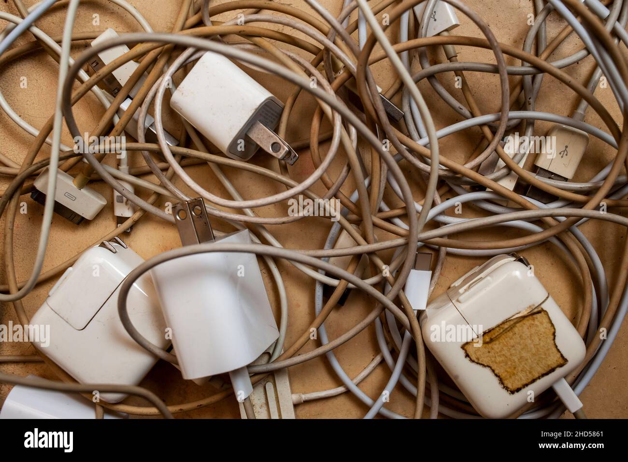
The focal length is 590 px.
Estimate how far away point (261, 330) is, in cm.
21.5
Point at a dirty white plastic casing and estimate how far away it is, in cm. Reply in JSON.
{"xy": [489, 311], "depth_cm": 21.5}
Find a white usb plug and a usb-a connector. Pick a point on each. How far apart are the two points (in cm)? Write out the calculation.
White usb plug: pixel (232, 109), depth ~ 21.7 cm
Usb-a connector: pixel (419, 281), depth ~ 22.9 cm
Difference in the image plane ~ 9.6 cm
Depth difference = 22.9 - 21.7 = 1.2 cm
Straight-line distance = sqrt(difference in the image plane**2 + depth difference**2) = sqrt(9.6**2 + 1.2**2) = 9.7 cm
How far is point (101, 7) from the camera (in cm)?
24.6
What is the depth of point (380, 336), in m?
0.236
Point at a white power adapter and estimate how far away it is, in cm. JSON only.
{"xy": [214, 303], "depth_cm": 20.3}
